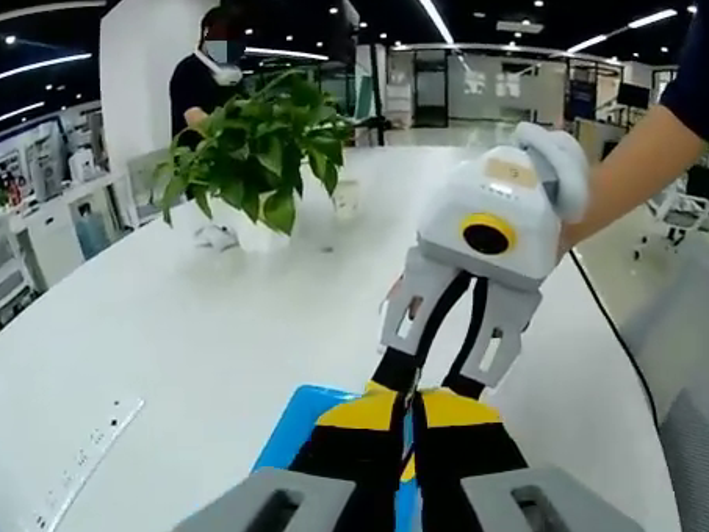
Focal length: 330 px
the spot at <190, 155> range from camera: 513 mm
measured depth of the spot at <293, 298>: 513 mm
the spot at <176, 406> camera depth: 328 mm
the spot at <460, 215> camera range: 148 mm
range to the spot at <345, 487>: 58 mm
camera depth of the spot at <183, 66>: 1084 mm
